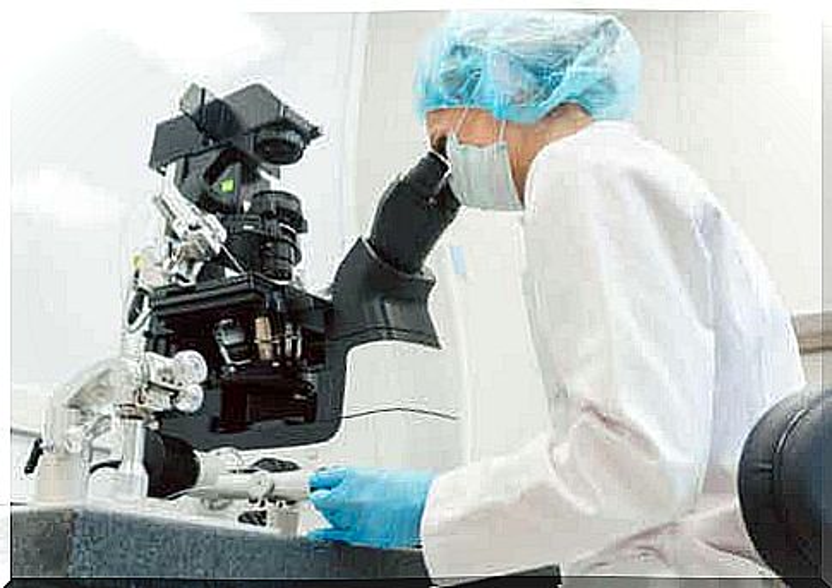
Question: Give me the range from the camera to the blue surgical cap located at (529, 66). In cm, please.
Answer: 233.1 centimeters

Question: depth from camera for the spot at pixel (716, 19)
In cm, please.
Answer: 268.0 centimeters

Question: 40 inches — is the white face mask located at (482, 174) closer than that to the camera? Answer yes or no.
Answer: No

